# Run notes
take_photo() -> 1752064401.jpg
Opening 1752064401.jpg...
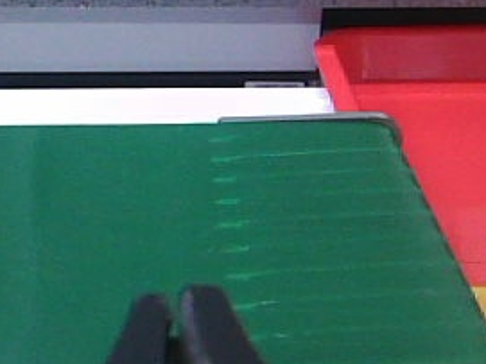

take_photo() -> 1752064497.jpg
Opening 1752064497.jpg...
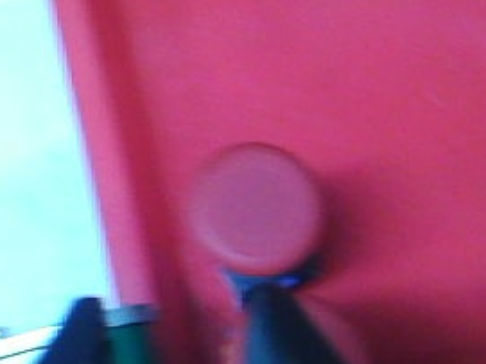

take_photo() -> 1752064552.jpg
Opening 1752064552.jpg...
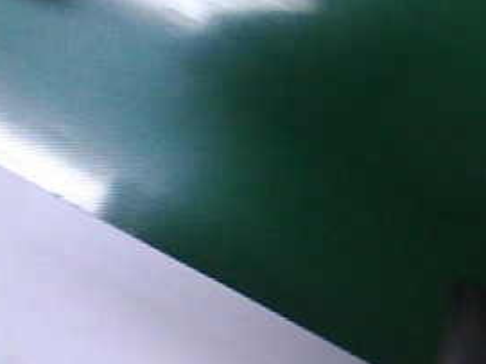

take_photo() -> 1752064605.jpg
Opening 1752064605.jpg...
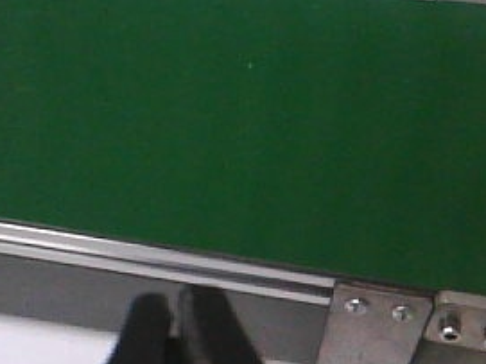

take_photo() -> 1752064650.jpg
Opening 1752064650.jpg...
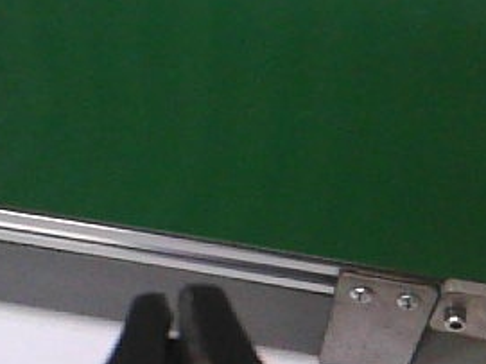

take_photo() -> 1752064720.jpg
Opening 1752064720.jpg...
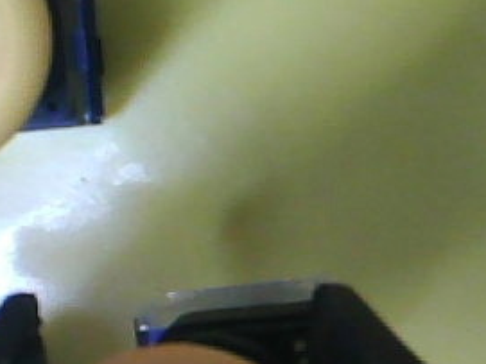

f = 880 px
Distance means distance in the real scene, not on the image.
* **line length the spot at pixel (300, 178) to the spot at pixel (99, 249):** 0.048 metres.
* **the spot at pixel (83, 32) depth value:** 0.177 metres.
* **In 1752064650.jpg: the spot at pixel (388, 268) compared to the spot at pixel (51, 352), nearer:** The spot at pixel (388, 268).
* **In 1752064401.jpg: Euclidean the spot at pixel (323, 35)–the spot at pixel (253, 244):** 0.270 metres.
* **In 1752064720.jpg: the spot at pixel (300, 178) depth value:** 0.198 metres.
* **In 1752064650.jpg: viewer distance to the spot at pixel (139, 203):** 0.313 metres.
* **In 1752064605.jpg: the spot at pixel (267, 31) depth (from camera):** 0.376 metres.
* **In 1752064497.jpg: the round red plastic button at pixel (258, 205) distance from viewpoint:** 0.243 metres.
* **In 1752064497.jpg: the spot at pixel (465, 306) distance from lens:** 0.313 metres.
